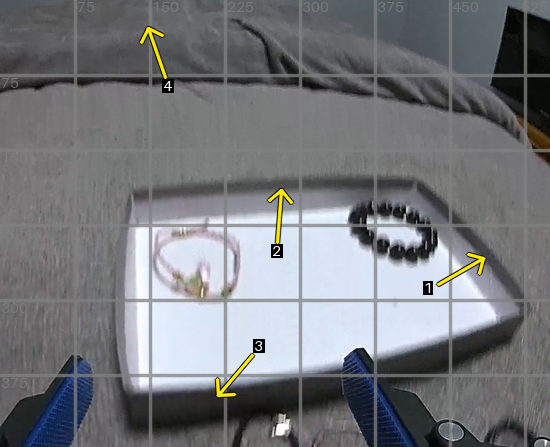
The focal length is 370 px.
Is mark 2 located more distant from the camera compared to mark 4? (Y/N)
N
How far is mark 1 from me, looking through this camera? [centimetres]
29.6 cm
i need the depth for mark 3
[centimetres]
16.3 cm
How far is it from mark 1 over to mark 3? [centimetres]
26.0 cm
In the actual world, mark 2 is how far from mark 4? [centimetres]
58.8 cm
